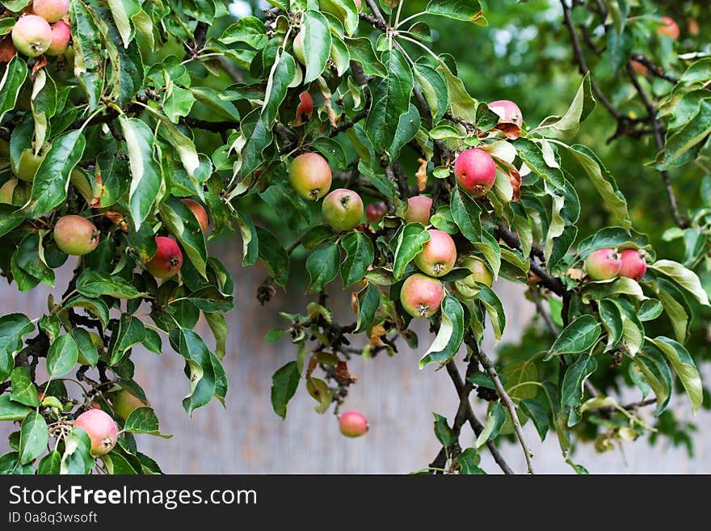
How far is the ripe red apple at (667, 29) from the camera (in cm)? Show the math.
Endpoints: (658, 26), (679, 34)
True size ≈ 3.8 cm
Size in the image = √((679 − 658)² + (34 − 26)²) = 22 px
Focal length ≈ 2970 px
Distance from the camera = focal length × true size ÷ size in the image = 2970 × 3.8 ÷ 22 = 513.0 cm
